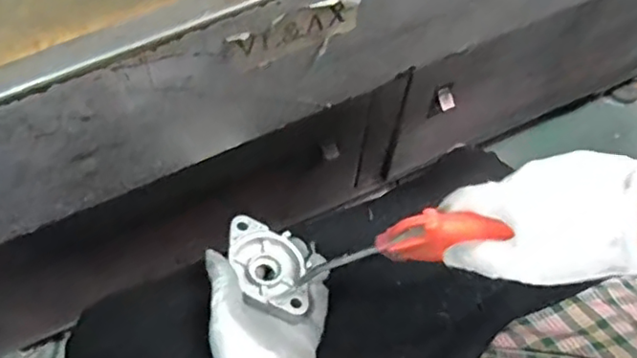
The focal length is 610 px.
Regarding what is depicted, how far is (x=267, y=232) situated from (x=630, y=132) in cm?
98.8

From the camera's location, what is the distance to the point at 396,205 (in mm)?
624

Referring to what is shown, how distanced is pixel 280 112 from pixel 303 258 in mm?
170

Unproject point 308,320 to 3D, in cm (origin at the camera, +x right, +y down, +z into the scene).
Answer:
(-0.8, 11.9, 51.4)

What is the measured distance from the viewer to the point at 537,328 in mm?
506

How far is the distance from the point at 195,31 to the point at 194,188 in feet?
1.945

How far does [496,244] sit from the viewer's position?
0.361 meters

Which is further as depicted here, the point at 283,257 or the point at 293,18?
the point at 283,257

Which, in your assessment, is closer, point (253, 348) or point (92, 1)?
point (92, 1)

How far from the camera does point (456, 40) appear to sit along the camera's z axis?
440mm

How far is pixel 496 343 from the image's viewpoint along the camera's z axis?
49.6 centimetres

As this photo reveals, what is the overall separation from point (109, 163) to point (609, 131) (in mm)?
1110

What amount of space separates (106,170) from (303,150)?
1.632ft

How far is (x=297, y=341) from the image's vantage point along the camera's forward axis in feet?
1.607

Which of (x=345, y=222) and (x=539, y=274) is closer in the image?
(x=539, y=274)

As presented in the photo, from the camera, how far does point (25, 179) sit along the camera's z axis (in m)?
0.348

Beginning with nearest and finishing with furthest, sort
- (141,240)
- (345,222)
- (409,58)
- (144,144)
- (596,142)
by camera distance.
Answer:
(144,144) < (409,58) < (345,222) < (141,240) < (596,142)

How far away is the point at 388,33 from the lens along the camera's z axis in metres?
0.387

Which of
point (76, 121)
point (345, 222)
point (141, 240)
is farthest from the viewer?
point (141, 240)

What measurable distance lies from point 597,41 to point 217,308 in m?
0.736

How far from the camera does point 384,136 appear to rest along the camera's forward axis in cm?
85.1

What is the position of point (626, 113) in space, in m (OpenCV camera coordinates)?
(0.628, -0.134, 1.242)

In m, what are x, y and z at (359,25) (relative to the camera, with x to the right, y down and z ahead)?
(0.024, -0.091, 0.361)
